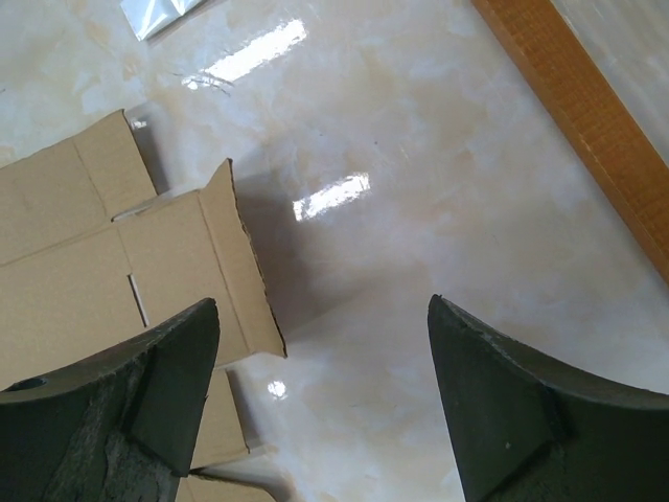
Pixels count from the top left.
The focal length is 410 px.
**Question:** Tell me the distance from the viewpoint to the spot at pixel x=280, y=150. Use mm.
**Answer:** Around 199mm.

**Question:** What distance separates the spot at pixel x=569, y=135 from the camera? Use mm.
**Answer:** Depth: 155mm.

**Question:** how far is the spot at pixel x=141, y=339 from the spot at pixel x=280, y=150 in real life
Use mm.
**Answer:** It comes to 122mm.

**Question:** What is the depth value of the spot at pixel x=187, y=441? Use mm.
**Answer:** Its depth is about 114mm.

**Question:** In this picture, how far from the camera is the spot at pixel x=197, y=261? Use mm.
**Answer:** Maybe 213mm.

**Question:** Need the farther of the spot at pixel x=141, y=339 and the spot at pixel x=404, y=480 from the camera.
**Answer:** The spot at pixel x=404, y=480 is further.

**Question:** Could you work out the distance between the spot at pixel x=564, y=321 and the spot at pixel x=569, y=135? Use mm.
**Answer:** About 80mm apart.

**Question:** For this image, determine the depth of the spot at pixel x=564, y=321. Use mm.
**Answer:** 180mm.

